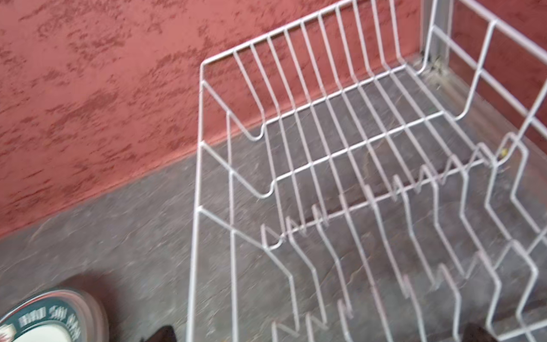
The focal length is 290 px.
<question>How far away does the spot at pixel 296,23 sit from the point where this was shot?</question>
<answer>It's about 40.4 cm away.</answer>
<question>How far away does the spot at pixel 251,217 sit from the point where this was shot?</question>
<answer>It's about 38.8 cm away.</answer>
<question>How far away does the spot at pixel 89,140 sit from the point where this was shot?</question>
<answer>It's about 50.3 cm away.</answer>
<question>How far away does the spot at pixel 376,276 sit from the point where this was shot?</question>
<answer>It's about 27.5 cm away.</answer>
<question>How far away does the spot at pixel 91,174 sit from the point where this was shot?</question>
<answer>It's about 55.0 cm away.</answer>
